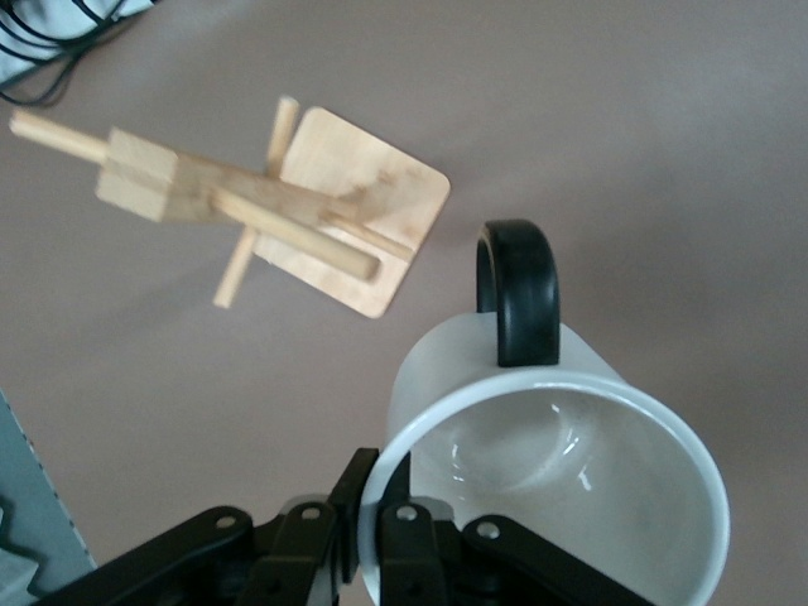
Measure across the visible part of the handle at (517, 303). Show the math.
Real size ≈ 4.1 cm
Edge pixels: (513, 220), (521, 365)
Apparent size = √((521 - 513)² + (365 - 220)²) = 145 px
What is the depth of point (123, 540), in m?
0.583
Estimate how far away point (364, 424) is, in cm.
53.3
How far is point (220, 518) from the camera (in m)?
0.113
